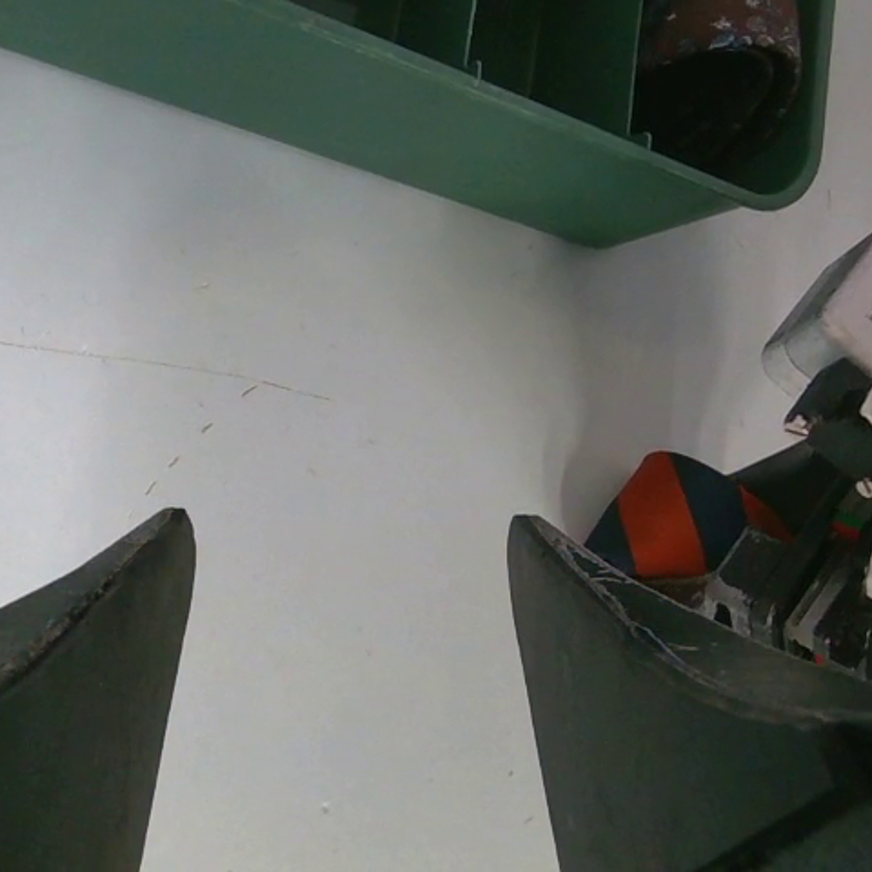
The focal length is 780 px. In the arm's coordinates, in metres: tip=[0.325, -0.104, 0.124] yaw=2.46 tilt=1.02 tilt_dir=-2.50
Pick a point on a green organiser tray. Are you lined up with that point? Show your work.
Green organiser tray: at (460, 95)
Where the gripper would land, going straight down: (217, 521)
Offset right in the picture ≈ 0.048 m
Offset up in the picture ≈ 0.115 m
Picture right, in the arm's axes = (cos(yaw), sin(yaw)) = (cos(2.46), sin(2.46)) = (-0.777, 0.630)
Picture up, in the arm's axes = (-sin(yaw), cos(yaw)) = (-0.630, -0.777)
Move = offset right × picture right + offset up × picture up = 0.048 × (-0.777, 0.630) + 0.115 × (-0.630, -0.777) = (-0.110, -0.059) m
Goal = tip + move = (0.325, -0.104) + (-0.110, -0.059) = (0.215, -0.163) m
Length of the move = √((-0.110)² + (-0.059)²) = 0.125 m
Lined up (within 0.02 m)? 0.125 ≥ 0.02, so no
